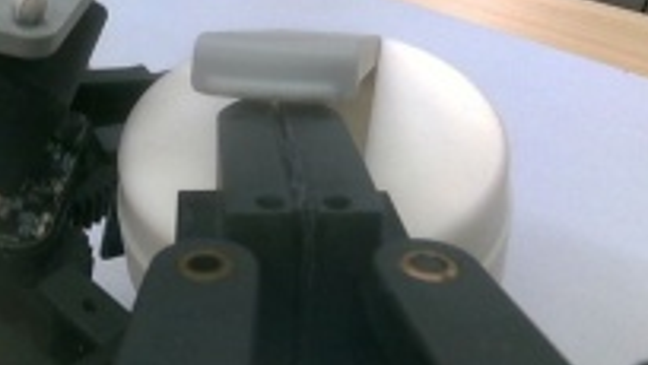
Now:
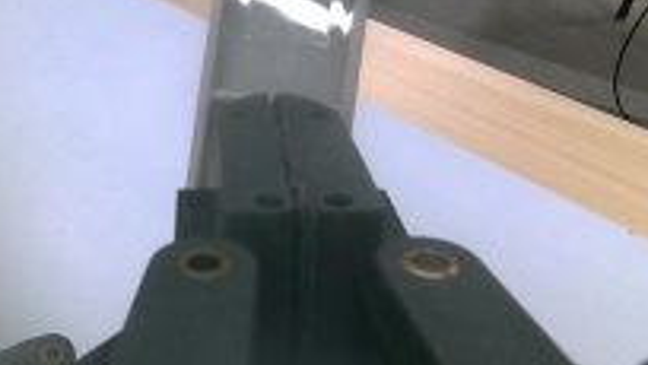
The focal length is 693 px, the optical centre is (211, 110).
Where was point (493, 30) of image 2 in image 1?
hidden
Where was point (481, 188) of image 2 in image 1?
[498, 51]
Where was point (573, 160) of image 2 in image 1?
[578, 39]
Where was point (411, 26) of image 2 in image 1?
hidden
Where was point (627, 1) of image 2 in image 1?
out of view
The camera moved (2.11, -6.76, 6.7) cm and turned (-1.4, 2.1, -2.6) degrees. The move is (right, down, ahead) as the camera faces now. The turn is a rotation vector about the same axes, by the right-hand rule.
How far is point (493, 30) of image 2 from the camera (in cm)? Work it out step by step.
In image 1: hidden, so can't triangulate
Depth: about 163.9 cm
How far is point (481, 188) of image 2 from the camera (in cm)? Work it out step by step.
In image 1: (498, 51)
Lens distortion: small
Corrected for the turn = (498, 51) rotated by (1.4, -2.1, 2.6) degrees = (472, 47)
Shift in y = 47 - 188 = -141 px
Pixels from centre = 47 - 110 = -63 px
Depth = (focal length * move down - pixels from centre * move ahead) / shift = (693 * (-6.76) - (-63) * 6.7) / (-141) = (-4684.68 - (-422.1)) / (-141) = -4262.58 / (-141) = 30.2 cm
